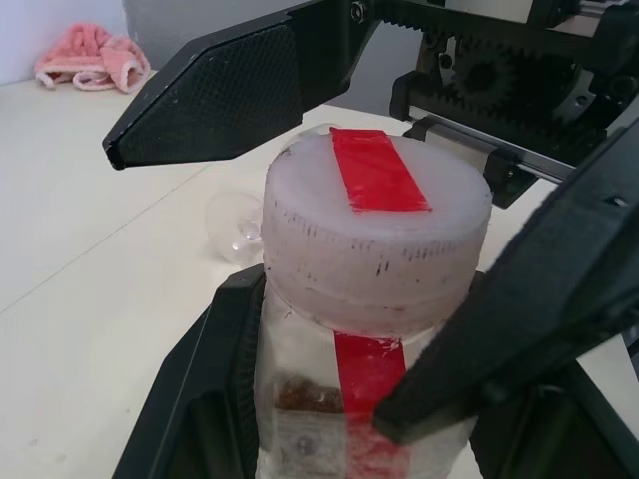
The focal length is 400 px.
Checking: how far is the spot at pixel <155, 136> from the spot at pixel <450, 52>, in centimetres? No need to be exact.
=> 8
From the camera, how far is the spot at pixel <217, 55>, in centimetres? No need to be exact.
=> 7
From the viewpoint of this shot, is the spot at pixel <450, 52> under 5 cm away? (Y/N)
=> N
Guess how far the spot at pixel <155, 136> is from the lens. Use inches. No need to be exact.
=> 3
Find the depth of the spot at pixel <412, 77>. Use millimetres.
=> 121
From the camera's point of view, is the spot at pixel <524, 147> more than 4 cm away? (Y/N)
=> Y
